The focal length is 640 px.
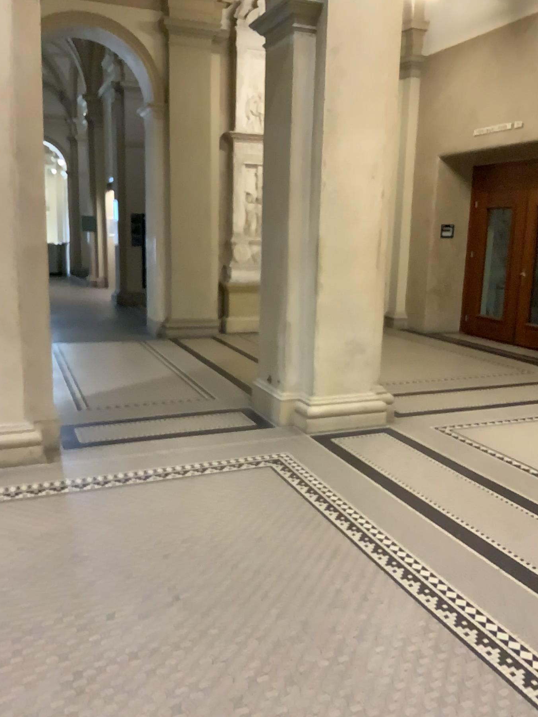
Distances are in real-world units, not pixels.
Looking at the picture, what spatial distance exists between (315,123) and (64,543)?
330 cm

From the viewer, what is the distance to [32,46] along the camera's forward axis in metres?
3.92

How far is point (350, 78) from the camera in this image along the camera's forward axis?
4.72 m

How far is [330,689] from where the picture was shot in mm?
2199

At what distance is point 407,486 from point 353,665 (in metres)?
1.72

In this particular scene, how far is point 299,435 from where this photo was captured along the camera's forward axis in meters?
4.83

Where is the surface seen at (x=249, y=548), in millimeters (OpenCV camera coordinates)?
(-94, 923, 3125)

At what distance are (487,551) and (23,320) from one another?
3.05m

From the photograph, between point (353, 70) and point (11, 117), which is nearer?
point (11, 117)

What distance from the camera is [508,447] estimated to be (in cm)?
459

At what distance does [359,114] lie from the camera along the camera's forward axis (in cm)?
481

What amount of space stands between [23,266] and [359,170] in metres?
2.53

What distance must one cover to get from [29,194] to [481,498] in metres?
3.30

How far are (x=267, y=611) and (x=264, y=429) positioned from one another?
237cm

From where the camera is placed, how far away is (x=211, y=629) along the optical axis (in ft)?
8.20

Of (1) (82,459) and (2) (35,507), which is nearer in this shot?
(2) (35,507)

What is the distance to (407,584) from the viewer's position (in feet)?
9.30

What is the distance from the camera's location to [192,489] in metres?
3.83

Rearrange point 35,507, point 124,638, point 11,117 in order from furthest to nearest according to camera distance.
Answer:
1. point 11,117
2. point 35,507
3. point 124,638

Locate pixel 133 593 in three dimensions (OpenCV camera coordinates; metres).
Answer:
(-0.57, 0.99, 2.73)

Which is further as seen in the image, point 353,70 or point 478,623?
point 353,70

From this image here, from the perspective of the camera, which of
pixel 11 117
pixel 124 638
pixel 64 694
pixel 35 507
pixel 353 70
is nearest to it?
pixel 64 694

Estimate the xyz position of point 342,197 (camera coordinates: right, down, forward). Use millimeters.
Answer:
(557, -1229, 4874)
